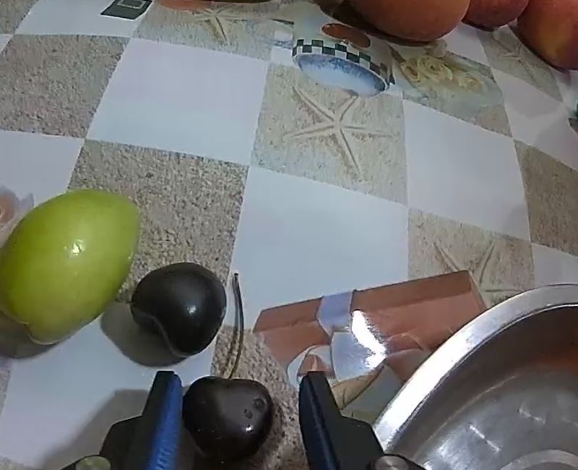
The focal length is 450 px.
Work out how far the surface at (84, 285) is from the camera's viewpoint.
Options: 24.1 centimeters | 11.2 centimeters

11.2 centimeters

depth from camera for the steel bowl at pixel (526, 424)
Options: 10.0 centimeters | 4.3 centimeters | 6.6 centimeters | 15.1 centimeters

15.1 centimeters

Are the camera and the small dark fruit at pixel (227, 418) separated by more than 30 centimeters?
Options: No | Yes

No

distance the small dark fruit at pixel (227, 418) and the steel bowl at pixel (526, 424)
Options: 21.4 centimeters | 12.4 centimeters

12.4 centimeters

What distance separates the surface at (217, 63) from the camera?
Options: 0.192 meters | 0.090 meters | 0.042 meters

0.192 meters

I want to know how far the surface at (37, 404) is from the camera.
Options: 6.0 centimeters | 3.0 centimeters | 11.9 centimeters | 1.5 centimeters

11.9 centimeters

